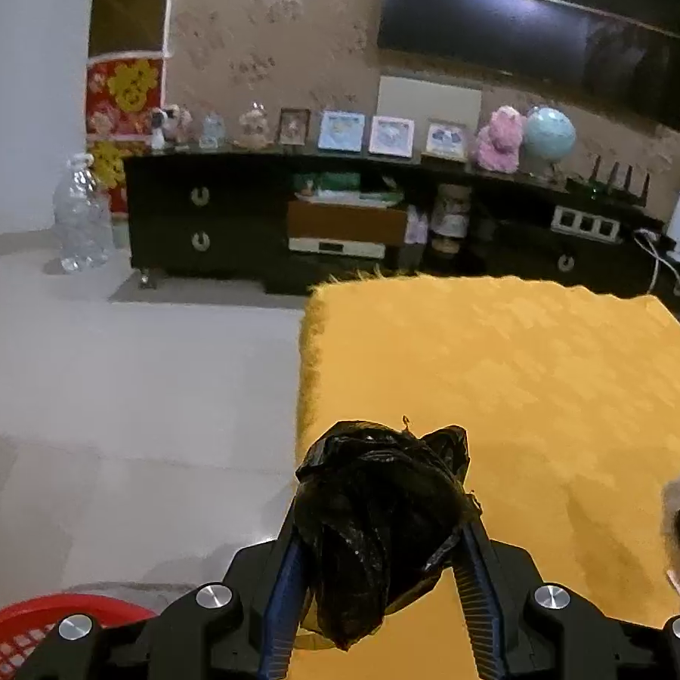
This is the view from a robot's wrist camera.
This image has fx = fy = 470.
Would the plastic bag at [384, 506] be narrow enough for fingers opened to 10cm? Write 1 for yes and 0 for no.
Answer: 1
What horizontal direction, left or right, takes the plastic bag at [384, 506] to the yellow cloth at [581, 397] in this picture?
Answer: right
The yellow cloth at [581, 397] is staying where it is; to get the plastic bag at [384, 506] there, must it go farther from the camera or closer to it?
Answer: farther
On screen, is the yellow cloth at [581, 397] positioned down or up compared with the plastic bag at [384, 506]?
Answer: up
